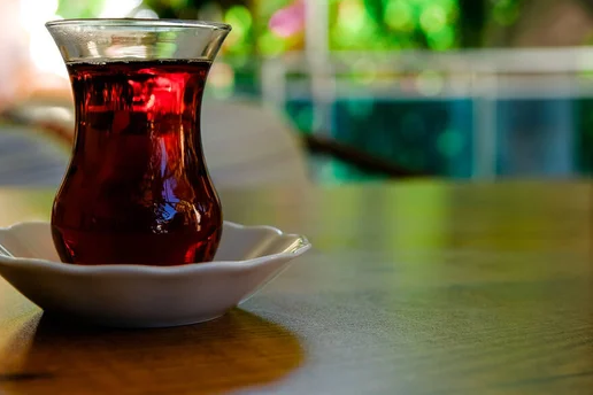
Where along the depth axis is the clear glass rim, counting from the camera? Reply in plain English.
Estimated at 537 millimeters.
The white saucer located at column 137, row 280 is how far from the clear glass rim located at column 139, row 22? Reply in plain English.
My estimate is 93 millimeters.
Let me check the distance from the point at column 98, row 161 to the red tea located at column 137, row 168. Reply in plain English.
Best guess: 13 millimeters.
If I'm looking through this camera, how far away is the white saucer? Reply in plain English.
Close to 494 millimeters.
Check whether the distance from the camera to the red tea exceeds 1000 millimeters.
no
